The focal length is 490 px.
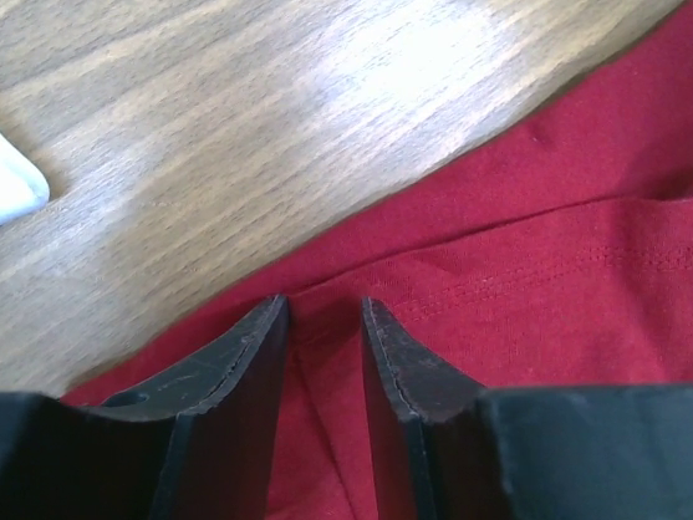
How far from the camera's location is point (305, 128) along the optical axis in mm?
149

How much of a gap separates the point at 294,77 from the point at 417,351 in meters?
0.092

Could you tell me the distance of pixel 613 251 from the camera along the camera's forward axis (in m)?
0.174

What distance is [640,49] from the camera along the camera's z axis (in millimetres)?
167

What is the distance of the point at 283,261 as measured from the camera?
15.2cm

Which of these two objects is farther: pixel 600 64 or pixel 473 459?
pixel 600 64

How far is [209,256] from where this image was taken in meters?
0.149

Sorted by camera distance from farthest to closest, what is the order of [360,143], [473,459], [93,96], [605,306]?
[605,306] > [360,143] > [93,96] > [473,459]

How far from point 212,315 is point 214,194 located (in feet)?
0.120

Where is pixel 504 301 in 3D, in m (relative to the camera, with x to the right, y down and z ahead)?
(0.055, 0.014, 0.170)

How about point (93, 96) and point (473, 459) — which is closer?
point (473, 459)

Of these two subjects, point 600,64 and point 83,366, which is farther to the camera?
point 600,64

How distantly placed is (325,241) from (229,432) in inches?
3.17

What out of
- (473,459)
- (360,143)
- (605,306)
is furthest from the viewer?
(605,306)

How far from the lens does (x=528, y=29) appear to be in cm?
16.3

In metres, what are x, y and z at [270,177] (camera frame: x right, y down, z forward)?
(-0.023, -0.025, 0.149)

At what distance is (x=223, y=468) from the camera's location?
7.8 cm

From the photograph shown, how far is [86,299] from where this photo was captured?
141mm

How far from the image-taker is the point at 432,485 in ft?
0.190

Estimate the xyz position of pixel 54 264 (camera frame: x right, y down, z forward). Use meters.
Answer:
(-0.084, 0.001, 0.137)

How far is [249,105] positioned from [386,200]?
0.168ft

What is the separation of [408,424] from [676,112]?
0.177 metres

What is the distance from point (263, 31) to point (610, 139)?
12.1 cm
